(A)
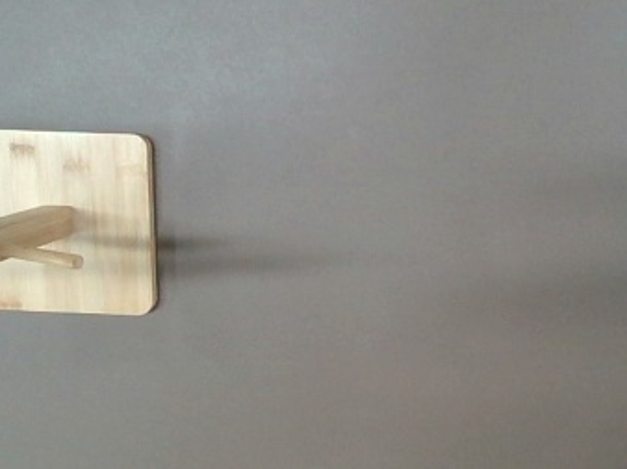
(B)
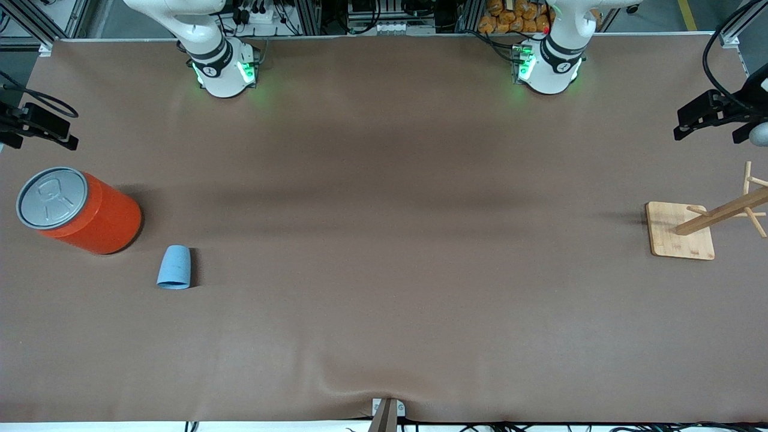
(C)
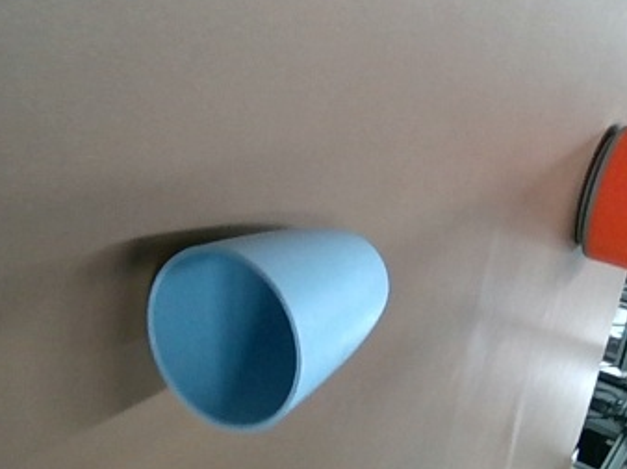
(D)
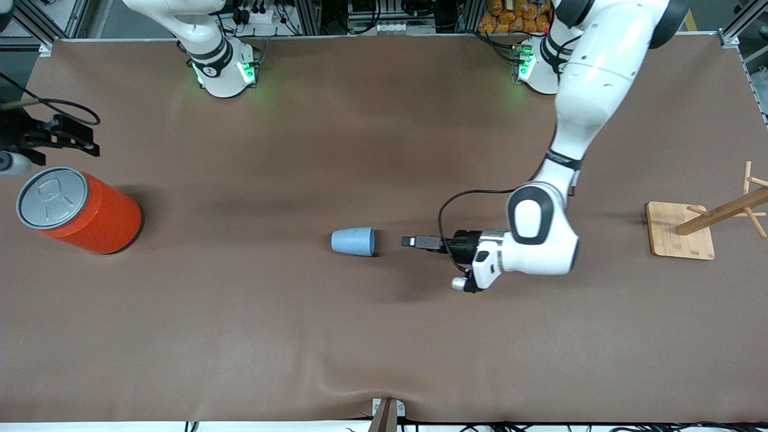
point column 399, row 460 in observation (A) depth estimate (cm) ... 66.7
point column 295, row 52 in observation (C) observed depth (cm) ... 34.0
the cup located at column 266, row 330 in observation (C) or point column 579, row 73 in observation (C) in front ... cup located at column 266, row 330 in observation (C)
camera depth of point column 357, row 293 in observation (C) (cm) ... 31.9
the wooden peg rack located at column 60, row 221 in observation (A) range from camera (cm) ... 63.0
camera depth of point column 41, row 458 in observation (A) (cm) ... 71.4
